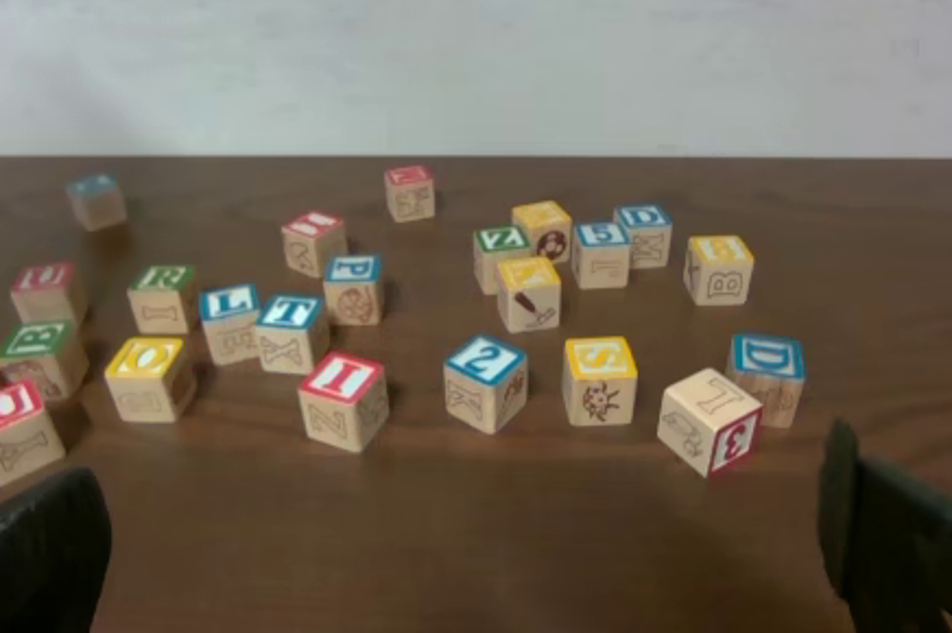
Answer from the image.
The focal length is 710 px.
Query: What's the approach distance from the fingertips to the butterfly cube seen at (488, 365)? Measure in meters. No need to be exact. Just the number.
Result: 0.21
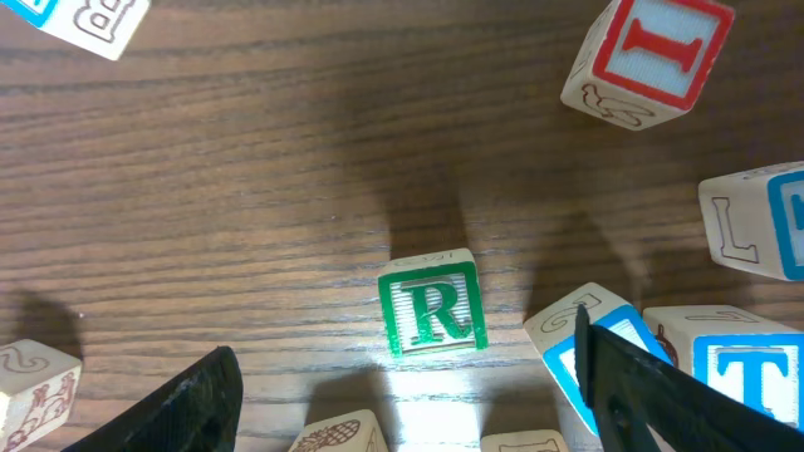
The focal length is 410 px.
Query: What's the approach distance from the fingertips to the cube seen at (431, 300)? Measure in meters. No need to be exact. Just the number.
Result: 0.03
